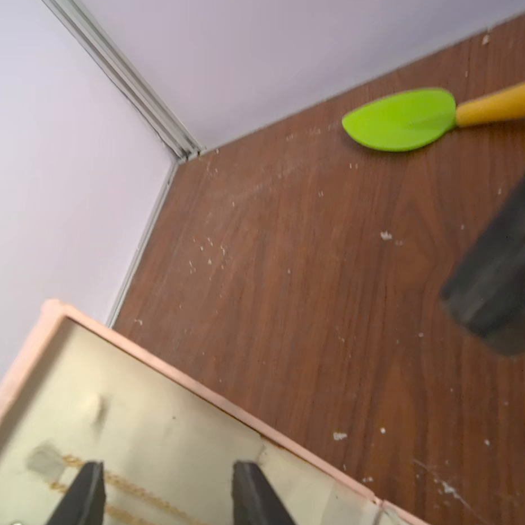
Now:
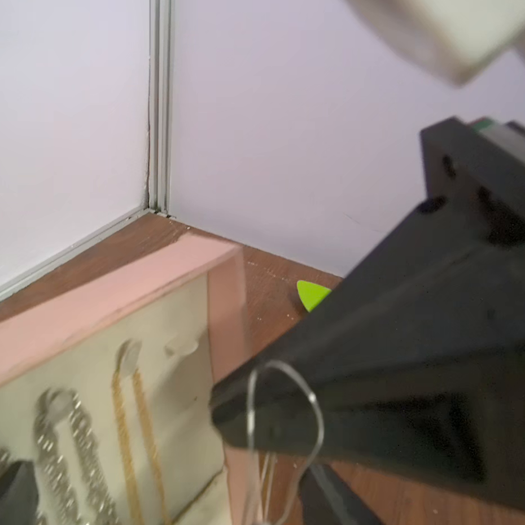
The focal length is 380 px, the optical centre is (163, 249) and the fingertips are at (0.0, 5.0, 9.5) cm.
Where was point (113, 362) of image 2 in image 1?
[33, 475]
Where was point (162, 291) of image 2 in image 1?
[19, 393]
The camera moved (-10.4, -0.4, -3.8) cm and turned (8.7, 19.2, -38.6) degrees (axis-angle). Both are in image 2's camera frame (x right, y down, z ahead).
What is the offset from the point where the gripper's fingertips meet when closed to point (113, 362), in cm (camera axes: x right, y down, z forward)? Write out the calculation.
Match in image 1: (33, 475)
Lens distortion: small
Corrected for the turn = (33, 475) rotated by (-8.7, -19.2, 38.6) degrees = (-350, 397)
Shift in x = -350 - 113 = -463 px
Pixels from centre = -350 - 163 = -513 px
Depth = (focal length * move right - pixels from centre * move ahead) / shift = (380 * (-10.4) - (-513) * (-3.8)) / (-463) = (-3952 - 1949.4) / (-463) = -5901.4 / (-463) = 12.7 cm
Right of the camera: about -1.7 cm
Down from the camera: about 3.5 cm
Offset = (right, down, depth) - fingertips = (-1.7, 3.5, 12.7) - (0.0, 5.0, 9.5) = (-1.7, -1.5, 3.2) cm
Would the fingertips close on that exact spot? no
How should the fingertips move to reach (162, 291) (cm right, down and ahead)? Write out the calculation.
Match in image 1: (19, 393)
Lens distortion: small
Corrected for the turn = (19, 393) rotated by (-8.7, -19.2, 38.6) degrees = (-270, 291)
Shift in x = -270 - 162 = -432 px
Pixels from centre = -270 - 163 = -433 px
Depth = (focal length * move right - pixels from centre * move ahead) / shift = (380 * (-10.4) - (-433) * (-3.8)) / (-432) = (-3952 - 1645.4) / (-432) = -5597.4 / (-432) = 13.0 cm
Right of the camera = (x - centre x) * depth / focal length = (162 - 163) * 13.0 / 380 = 0.0 cm
Down from the camera = (y - centre y) * depth / focal length = (291 - 249) * 13.0 / 380 = 1.4 cm
Offset = (right, down, depth) - fingertips = (0.0, 1.4, 13.0) - (0.0, 5.0, 9.5) = (0.0, -3.6, 3.5) cm
Would the fingertips close on that exact spot? no
